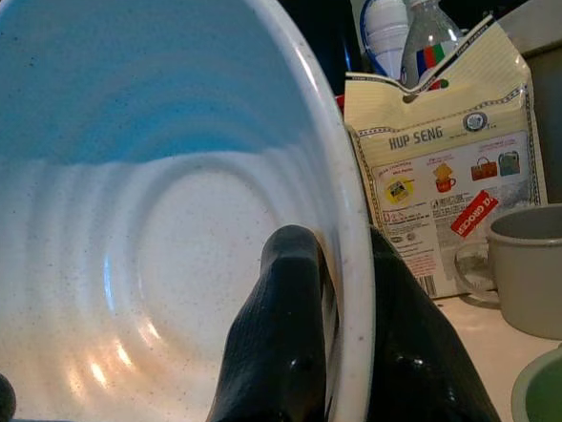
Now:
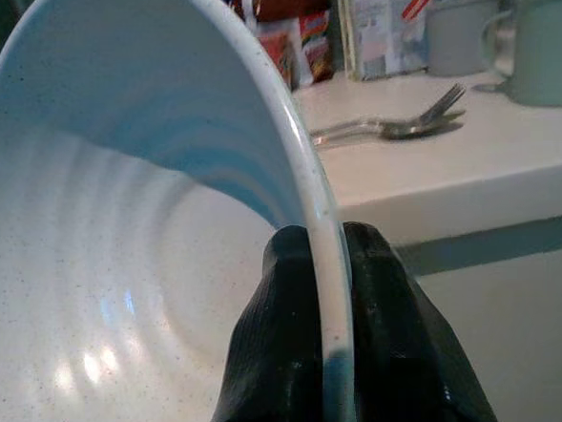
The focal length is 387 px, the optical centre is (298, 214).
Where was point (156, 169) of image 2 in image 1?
moved
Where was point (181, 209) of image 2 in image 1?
moved
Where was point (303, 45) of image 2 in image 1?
hidden
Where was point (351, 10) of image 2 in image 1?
[378, 219]
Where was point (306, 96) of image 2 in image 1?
hidden
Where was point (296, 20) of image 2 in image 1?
hidden
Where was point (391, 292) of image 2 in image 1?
on the gripper
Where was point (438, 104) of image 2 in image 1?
out of view
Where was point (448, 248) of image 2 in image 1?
out of view
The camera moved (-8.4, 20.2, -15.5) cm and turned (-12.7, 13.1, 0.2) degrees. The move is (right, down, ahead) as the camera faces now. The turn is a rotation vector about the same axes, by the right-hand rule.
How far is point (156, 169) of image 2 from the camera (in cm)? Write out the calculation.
In image 1: it moved, so can't triangulate
Depth ≈ 14.6 cm
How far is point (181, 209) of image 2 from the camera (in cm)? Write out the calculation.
In image 1: it moved, so can't triangulate
Depth ≈ 14.4 cm
